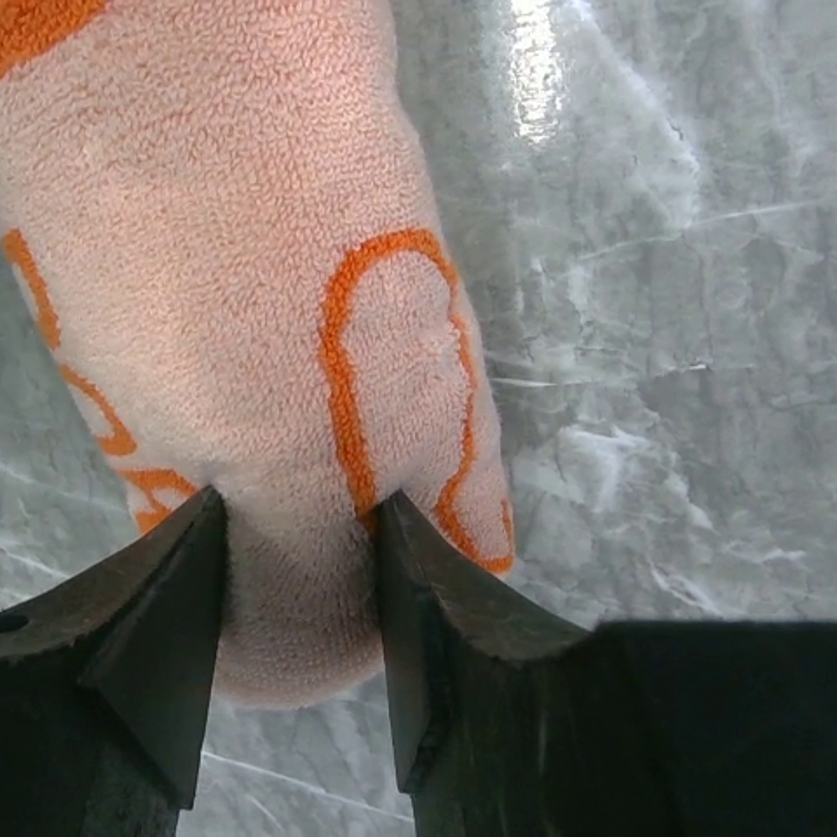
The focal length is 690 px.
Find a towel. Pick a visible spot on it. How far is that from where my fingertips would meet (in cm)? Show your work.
Where the fingertips would meet: at (301, 500), depth ≈ 14.9 cm
Towel: at (197, 173), depth ≈ 10.6 cm
Ahead = object depth - fingertip depth = 10.6 - 14.9 = -4.3 cm
Right of the fingertips ≈ -1.4 cm
Down from the fingertips ≈ -5.6 cm
Straight-line distance = sqrt(ahead^2 + right^2 + down^2) = sqrt((-4.3)^2 + (-1.4)^2 + (-5.6)^2) = 7.2 cm
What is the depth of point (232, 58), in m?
0.101
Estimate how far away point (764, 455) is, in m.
0.173
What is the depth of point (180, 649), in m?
0.099
